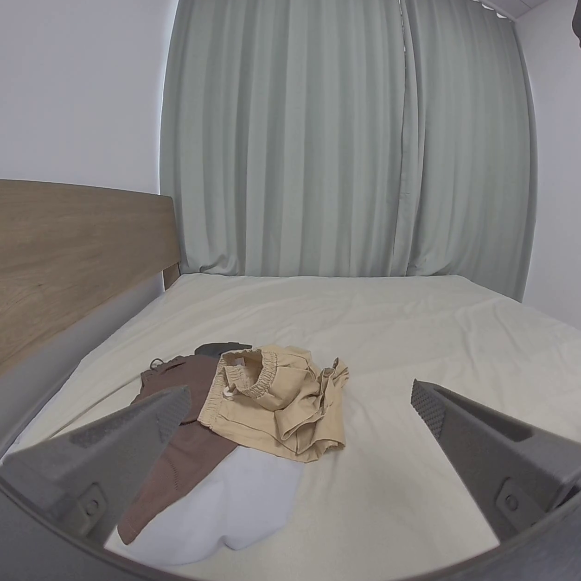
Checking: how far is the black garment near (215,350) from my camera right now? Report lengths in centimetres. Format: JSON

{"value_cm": 57.7}

